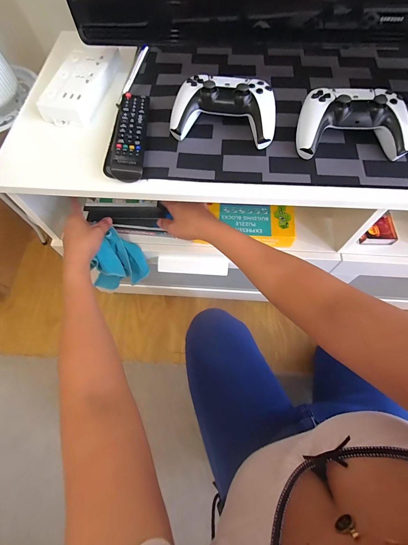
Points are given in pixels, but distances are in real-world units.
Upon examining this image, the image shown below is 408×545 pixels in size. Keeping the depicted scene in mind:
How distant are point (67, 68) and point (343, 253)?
0.602 meters

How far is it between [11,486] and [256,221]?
869mm

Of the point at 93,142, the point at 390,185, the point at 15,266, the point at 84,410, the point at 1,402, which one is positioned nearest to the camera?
the point at 84,410

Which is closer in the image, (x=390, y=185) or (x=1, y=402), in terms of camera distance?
(x=390, y=185)

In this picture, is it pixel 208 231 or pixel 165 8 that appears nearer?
pixel 208 231

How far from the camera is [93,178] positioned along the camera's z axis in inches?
15.26

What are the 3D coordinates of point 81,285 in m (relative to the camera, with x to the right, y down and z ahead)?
(-0.178, 0.019, 0.382)

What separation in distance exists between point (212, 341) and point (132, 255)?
255 millimetres

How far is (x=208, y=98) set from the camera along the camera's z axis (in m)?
0.385

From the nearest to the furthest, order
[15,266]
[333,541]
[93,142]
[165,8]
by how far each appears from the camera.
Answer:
1. [333,541]
2. [93,142]
3. [15,266]
4. [165,8]

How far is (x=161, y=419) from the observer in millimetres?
717

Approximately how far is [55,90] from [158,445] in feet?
2.609

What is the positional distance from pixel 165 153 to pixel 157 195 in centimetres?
7.1

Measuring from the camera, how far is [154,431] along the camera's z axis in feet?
2.294

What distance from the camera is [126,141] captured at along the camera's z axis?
380 mm

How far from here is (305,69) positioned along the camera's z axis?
48.0cm

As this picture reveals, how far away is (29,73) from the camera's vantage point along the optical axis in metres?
0.575

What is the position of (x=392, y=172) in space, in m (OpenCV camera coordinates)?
(0.269, -0.142, 0.376)

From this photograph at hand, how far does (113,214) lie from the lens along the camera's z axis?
0.522 metres

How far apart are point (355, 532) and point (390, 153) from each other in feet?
1.427

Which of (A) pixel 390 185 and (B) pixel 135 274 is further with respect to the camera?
(B) pixel 135 274

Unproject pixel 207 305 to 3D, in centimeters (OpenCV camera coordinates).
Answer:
(1.1, 10.6, 83.5)

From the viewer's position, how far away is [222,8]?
0.836 meters
